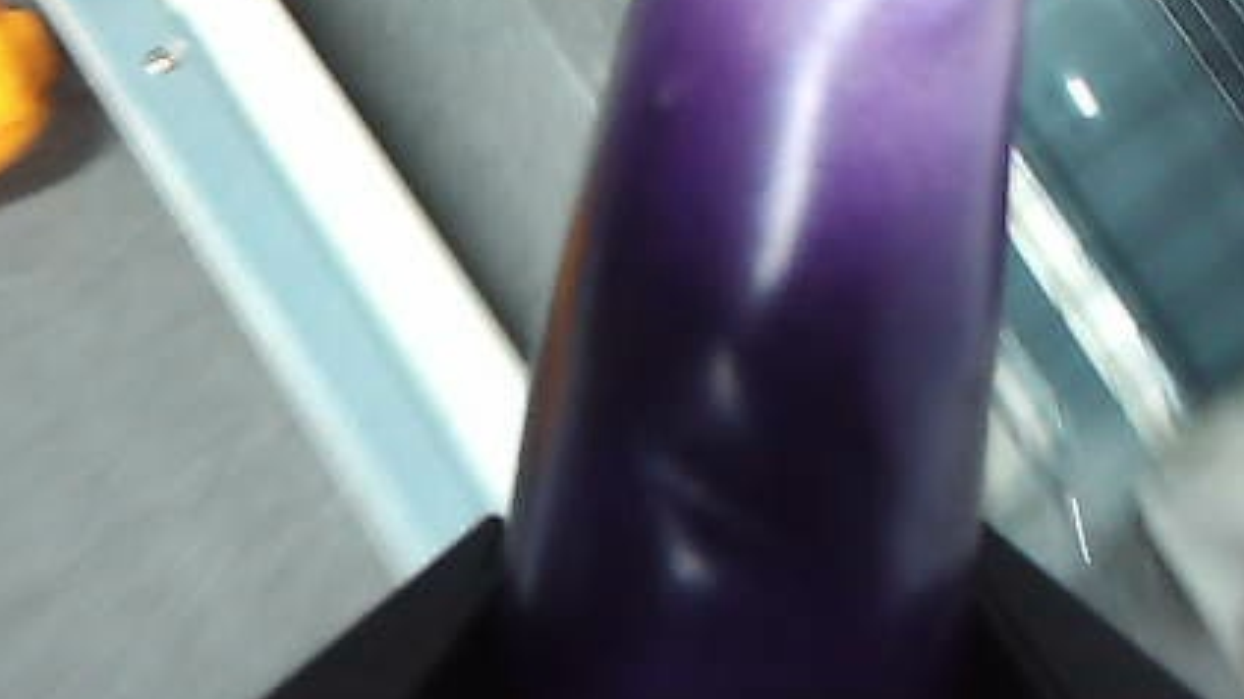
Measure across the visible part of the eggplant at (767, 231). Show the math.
Physical size ≈ 3.0 cm
Opposite edges: (576, 212), (1007, 255)
Apparent size = √((1007 - 576)² + (255 - 212)²) = 433 px
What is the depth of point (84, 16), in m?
0.29
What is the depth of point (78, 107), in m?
0.32
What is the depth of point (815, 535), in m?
0.08
